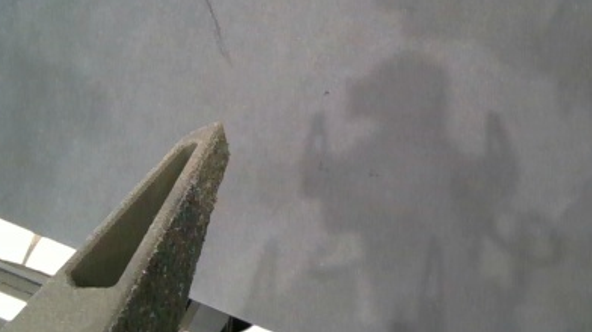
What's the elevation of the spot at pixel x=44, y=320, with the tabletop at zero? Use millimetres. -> 238
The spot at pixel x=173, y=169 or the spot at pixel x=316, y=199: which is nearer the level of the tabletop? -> spot at pixel x=316, y=199
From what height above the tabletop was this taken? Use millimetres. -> 300
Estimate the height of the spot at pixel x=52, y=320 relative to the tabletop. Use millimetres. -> 238
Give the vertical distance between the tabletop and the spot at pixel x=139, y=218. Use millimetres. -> 213
